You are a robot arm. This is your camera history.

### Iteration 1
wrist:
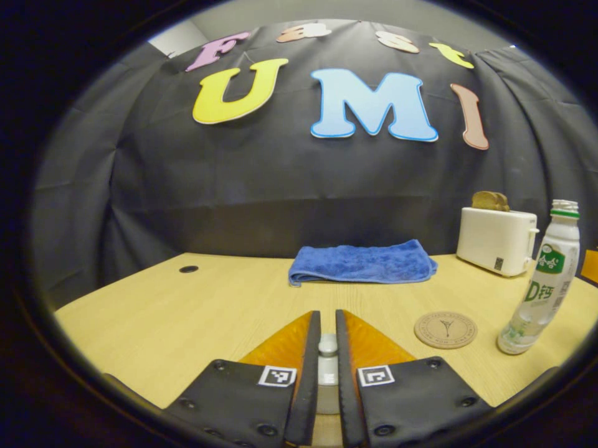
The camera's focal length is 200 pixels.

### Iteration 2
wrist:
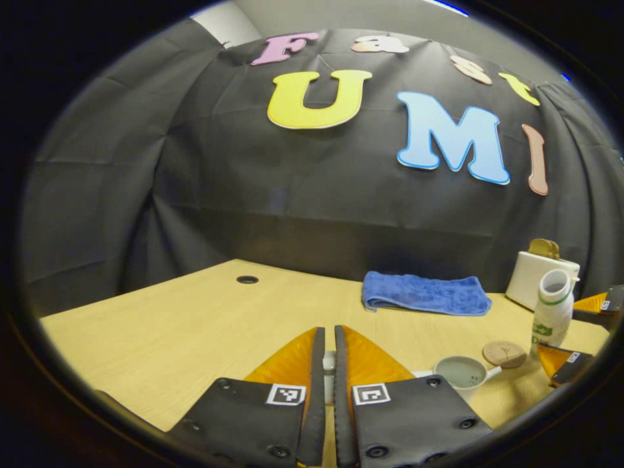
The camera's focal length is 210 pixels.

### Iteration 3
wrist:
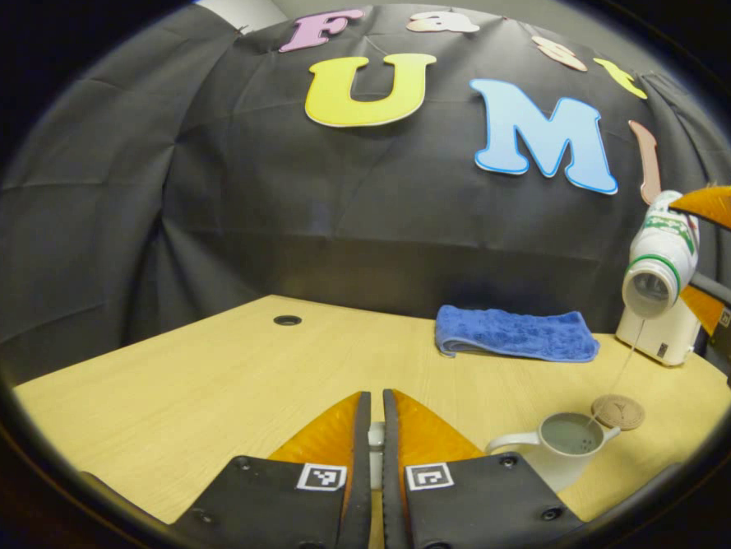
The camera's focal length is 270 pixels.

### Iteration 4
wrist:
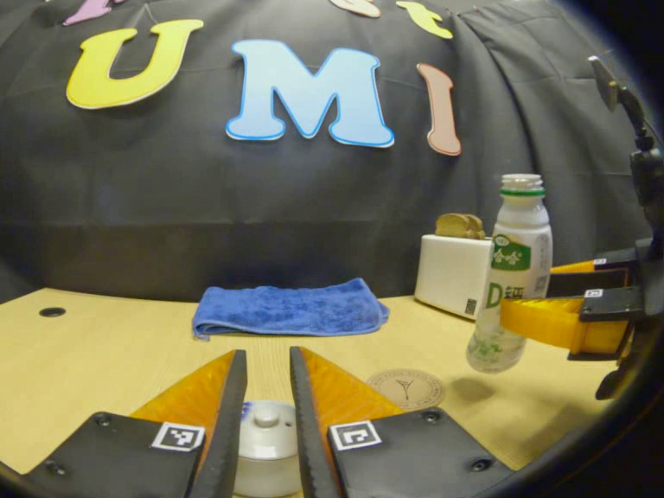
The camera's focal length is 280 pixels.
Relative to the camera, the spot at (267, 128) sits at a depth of 51 cm.
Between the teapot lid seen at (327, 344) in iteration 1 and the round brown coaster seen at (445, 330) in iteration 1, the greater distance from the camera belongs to the round brown coaster.
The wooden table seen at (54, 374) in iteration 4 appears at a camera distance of 16 cm.
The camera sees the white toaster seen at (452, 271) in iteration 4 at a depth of 50 cm.
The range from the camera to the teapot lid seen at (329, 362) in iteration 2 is 9 cm.
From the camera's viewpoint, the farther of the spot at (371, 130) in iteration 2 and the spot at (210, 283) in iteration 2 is the spot at (371, 130) in iteration 2.
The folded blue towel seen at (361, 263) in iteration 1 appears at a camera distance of 44 cm.
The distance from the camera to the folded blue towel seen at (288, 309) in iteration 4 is 47 cm.
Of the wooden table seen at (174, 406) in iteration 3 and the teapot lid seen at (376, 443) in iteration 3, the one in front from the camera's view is the teapot lid.
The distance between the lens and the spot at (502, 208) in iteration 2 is 42 cm.
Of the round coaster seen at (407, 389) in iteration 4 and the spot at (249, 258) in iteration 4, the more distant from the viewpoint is the spot at (249, 258) in iteration 4.
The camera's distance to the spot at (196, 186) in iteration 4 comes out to 49 cm.
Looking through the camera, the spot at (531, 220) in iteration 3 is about 48 cm away.
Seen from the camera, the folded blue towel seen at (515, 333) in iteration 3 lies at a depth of 43 cm.
